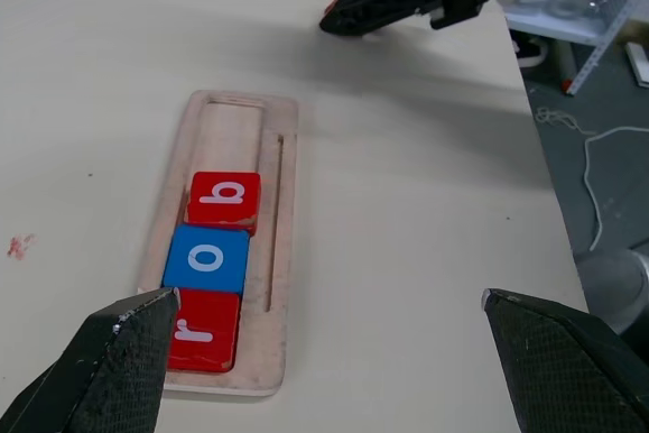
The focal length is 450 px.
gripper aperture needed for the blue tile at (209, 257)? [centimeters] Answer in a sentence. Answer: The real width of the blue tile at (209, 257) is roughly 3.0 cm.
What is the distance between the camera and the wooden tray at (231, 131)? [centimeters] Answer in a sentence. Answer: In this image, the depth of the wooden tray at (231, 131) is roughly 22.3 cm.
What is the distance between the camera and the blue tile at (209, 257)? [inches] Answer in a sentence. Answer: In camera coordinates, the blue tile at (209, 257) has a depth of 7.0 in.
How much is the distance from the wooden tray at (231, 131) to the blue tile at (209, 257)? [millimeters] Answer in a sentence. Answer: Measured in 3D, the distance from the wooden tray at (231, 131) to the blue tile at (209, 257) is 79 mm.
